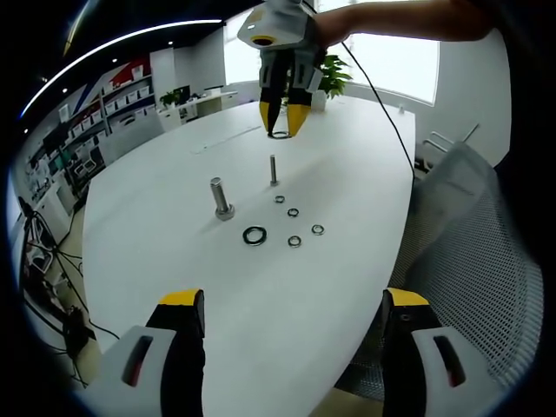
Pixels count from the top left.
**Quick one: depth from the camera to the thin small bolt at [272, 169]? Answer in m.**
0.334 metres

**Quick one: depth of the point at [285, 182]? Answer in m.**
0.365 metres

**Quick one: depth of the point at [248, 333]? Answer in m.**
0.159 metres

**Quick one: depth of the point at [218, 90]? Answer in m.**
2.641 metres

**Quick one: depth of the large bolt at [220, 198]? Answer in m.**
0.264 metres

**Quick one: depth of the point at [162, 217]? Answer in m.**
0.294 metres

